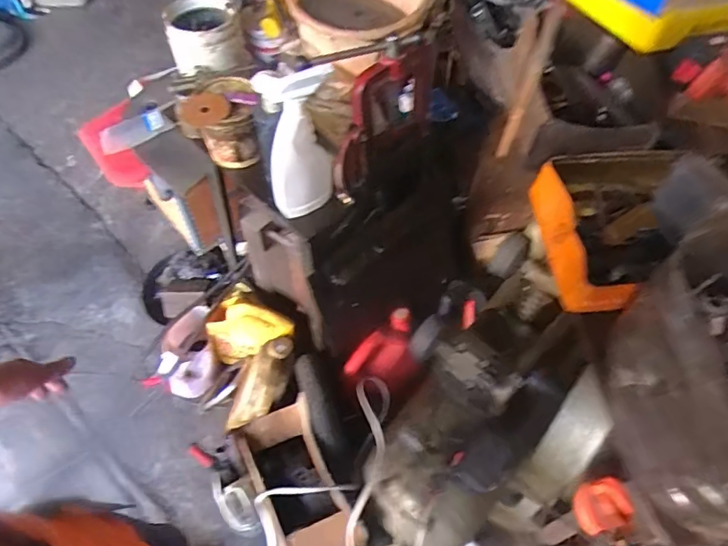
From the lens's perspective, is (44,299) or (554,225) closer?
(554,225)

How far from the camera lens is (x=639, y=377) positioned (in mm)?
582

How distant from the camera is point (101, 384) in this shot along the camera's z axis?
1.43 metres

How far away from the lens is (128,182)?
1236 millimetres

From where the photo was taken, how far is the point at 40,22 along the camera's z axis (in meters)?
2.30

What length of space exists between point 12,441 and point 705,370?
1.50 meters

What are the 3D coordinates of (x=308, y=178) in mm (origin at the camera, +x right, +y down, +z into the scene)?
(-92, -156, 852)

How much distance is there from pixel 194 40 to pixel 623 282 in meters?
0.79

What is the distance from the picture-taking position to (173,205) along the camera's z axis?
1252mm

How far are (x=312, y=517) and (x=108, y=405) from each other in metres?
0.69

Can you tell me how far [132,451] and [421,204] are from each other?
97.4 centimetres

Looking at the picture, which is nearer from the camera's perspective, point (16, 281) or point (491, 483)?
point (491, 483)

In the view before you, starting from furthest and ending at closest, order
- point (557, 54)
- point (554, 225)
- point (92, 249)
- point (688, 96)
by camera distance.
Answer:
point (92, 249) → point (557, 54) → point (688, 96) → point (554, 225)

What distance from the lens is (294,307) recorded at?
1354mm

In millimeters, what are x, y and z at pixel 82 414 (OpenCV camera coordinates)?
(-754, 378, 1380)

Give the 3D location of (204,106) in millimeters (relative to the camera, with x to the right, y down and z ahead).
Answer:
(-275, -287, 885)

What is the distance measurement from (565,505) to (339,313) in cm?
65.1

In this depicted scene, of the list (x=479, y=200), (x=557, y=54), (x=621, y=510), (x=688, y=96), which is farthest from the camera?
(x=479, y=200)

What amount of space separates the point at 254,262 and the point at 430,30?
2.769ft

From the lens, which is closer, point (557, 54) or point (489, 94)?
point (557, 54)

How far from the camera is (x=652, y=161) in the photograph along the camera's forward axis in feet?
2.38

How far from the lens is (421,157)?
102.8cm

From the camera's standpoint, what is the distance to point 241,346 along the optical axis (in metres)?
1.36
